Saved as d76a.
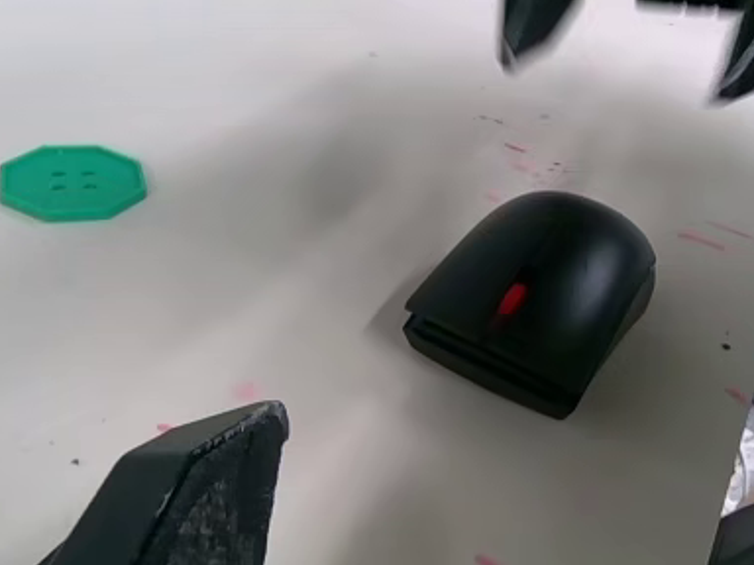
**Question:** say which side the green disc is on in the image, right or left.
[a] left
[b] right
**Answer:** a

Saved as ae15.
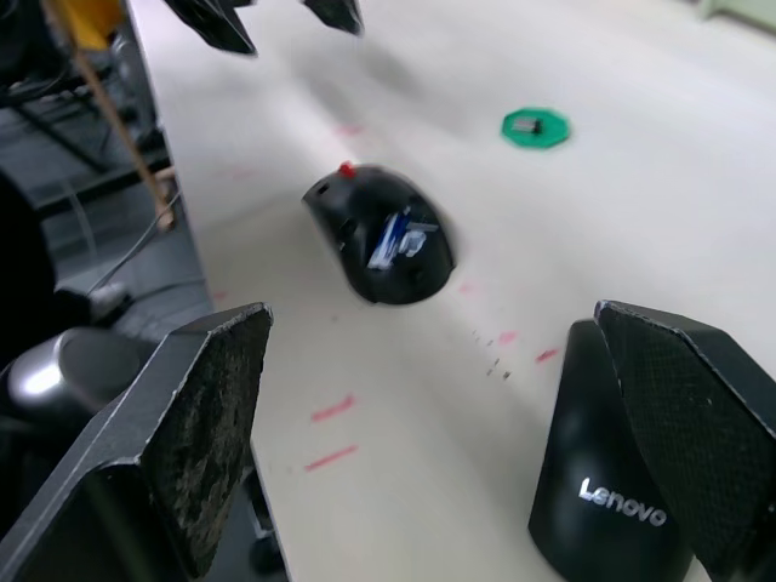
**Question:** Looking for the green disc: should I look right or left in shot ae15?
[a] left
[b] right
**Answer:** b

